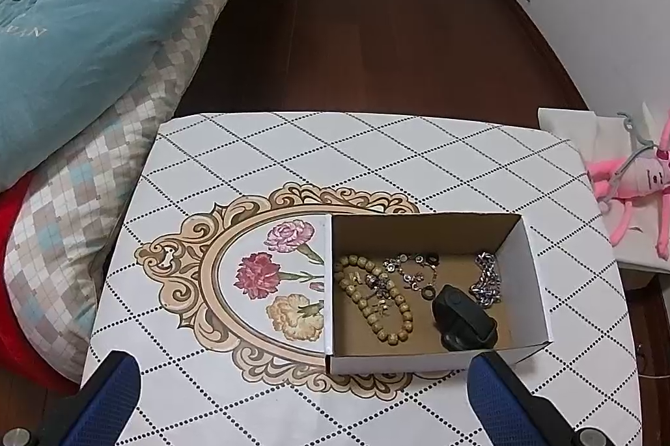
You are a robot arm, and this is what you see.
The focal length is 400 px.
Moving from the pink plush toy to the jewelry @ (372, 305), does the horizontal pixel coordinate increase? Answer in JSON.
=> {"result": "no"}
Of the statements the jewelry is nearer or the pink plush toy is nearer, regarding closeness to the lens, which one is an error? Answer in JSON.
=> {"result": "the pink plush toy is nearer"}
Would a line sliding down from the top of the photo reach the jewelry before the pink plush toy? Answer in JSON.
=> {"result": "no"}
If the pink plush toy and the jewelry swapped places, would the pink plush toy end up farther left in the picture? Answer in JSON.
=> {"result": "yes"}
